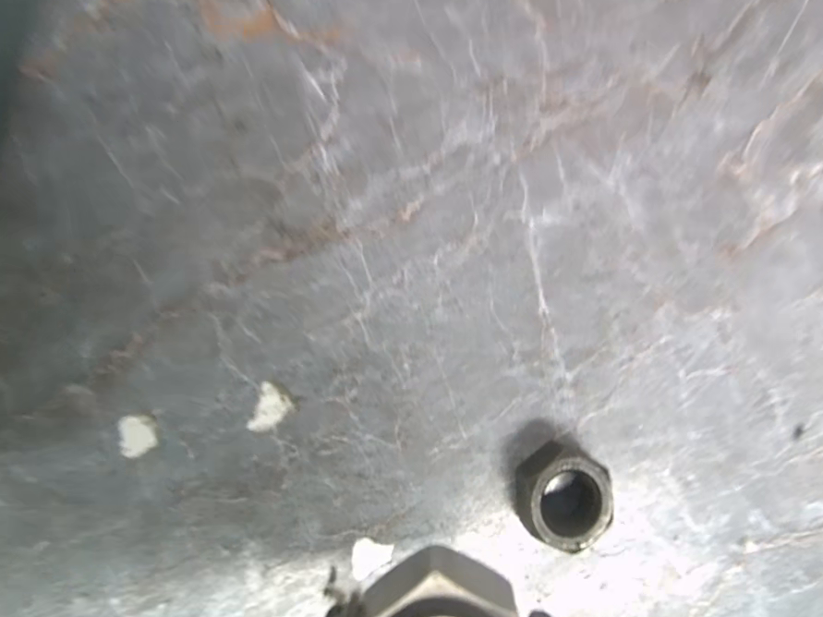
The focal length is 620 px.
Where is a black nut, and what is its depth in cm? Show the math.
Pixel: (565, 481)
Edge pixels: (519, 467), (606, 527)
Apparent size = √((606 − 519)² + (527 − 467)²) = 106 px
Actual size ≈ 2.4 cm
Depth = focal length × actual size / apparent size = 620 × 2.4 / 106 = 14.0 cm
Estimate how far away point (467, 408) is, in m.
0.15
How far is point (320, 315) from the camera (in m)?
0.15
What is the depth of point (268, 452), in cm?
14.5
